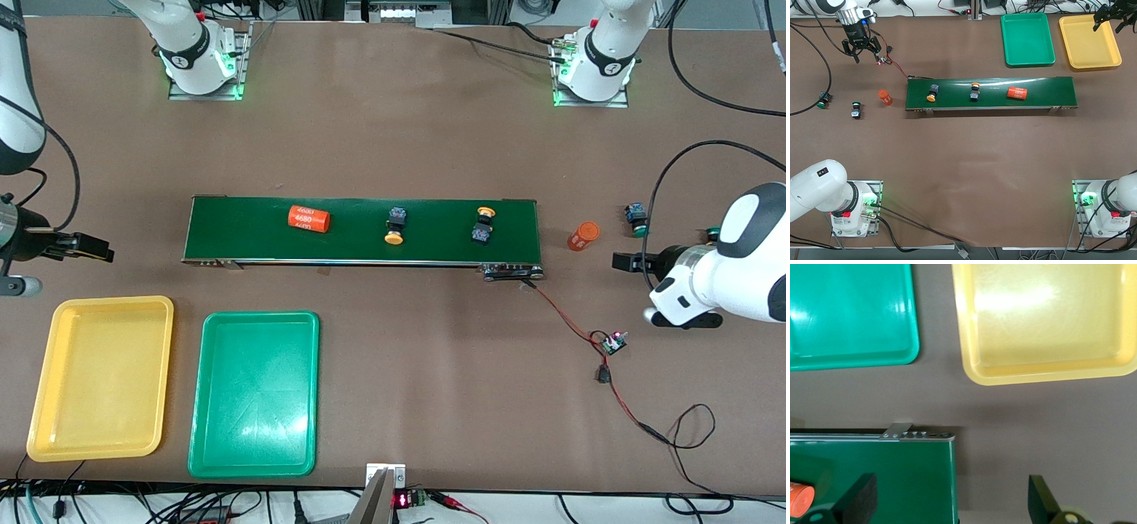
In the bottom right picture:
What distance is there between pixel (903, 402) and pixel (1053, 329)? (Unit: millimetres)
272mm

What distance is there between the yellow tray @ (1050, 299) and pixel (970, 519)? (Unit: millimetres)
411mm

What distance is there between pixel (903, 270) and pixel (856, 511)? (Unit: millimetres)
357mm

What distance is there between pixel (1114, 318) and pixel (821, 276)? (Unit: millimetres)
458mm

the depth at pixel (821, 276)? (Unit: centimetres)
41.1cm

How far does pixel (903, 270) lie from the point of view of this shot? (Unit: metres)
0.385m

